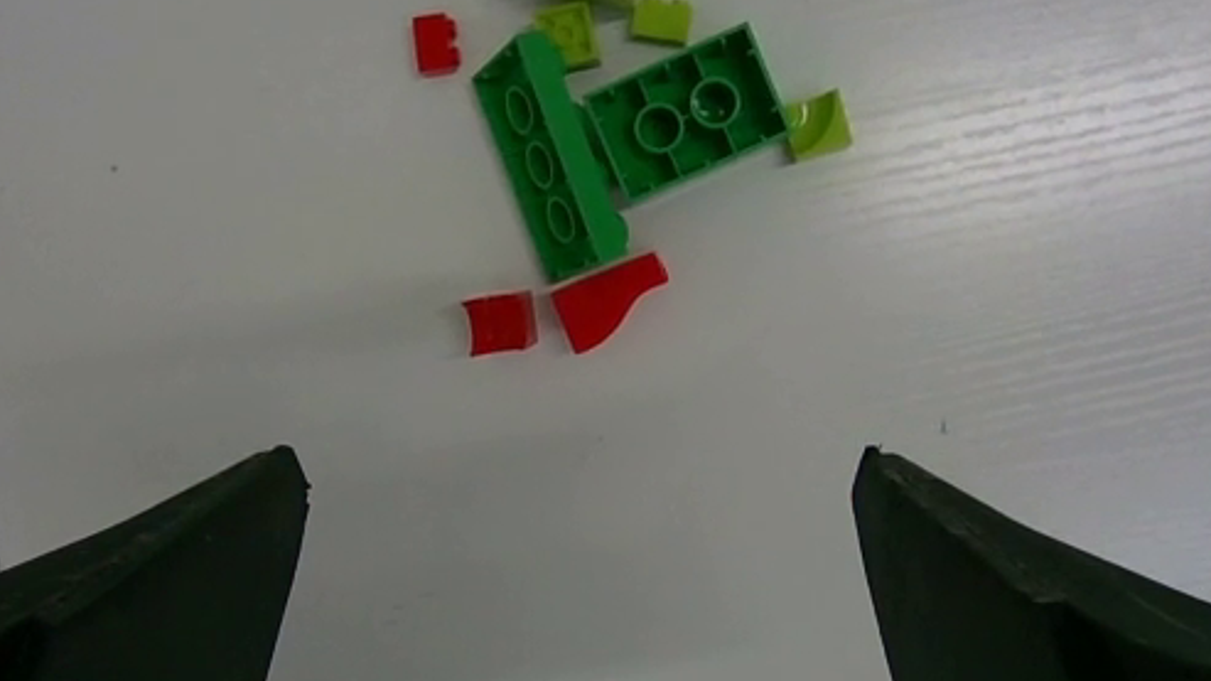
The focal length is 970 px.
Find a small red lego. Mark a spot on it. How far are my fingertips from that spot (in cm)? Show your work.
Where the fingertips would meet: at (574, 475), depth: about 14.9 cm
Small red lego: at (438, 47), depth: about 27.4 cm
Ahead = object depth - fingertip depth = 27.4 - 14.9 = 12.5 cm
Right of the fingertips: about -4.5 cm
Down from the fingertips: about -10.6 cm
Distance = sqrt(ahead^2 + right^2 + down^2) = sqrt(12.5^2 + (-4.5)^2 + (-10.6)^2) = 17.0 cm
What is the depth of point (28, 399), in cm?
30.5
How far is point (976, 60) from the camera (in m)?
0.27
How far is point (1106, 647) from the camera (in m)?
0.07
